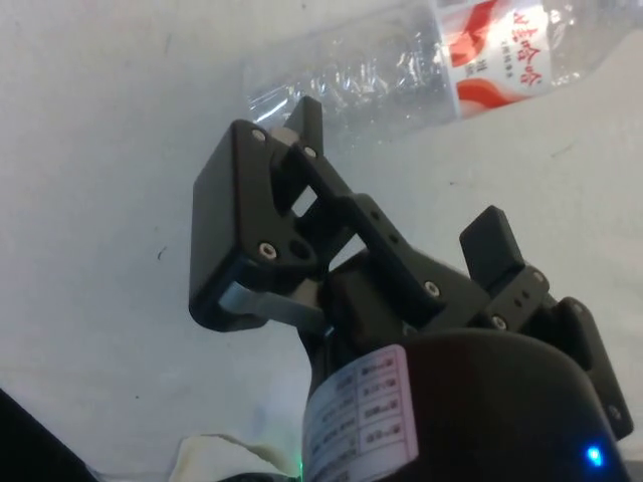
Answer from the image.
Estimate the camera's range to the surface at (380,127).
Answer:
Approx. 15.6 in.
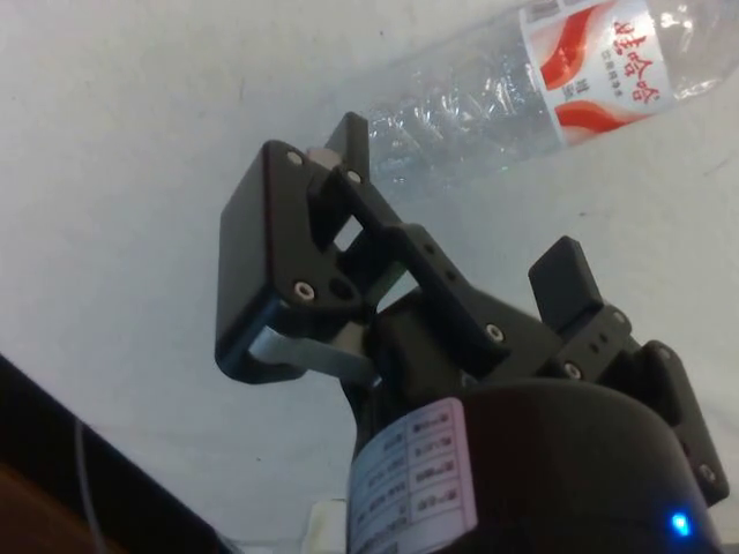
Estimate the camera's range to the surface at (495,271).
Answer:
Approx. 18.1 in.
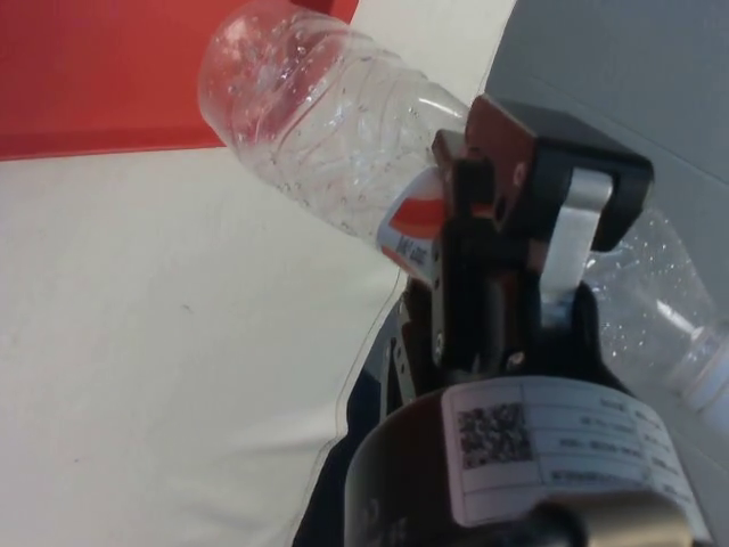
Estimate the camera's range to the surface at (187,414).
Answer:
Approx. 25.5 in.
